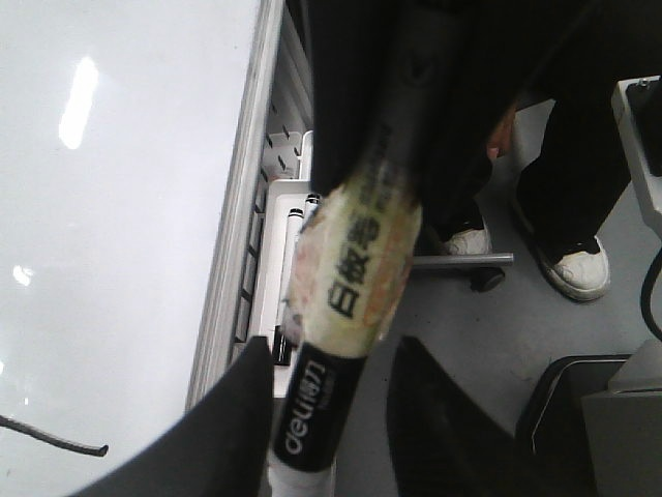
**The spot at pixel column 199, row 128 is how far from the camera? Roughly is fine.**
0.31 m

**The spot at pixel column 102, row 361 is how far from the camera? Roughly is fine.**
0.24 m

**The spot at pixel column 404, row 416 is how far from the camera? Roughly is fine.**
0.10 m

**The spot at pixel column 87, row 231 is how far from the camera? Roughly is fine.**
0.25 m

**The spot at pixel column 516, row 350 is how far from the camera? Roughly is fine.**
1.04 m

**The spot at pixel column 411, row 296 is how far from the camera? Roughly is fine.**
1.13 m

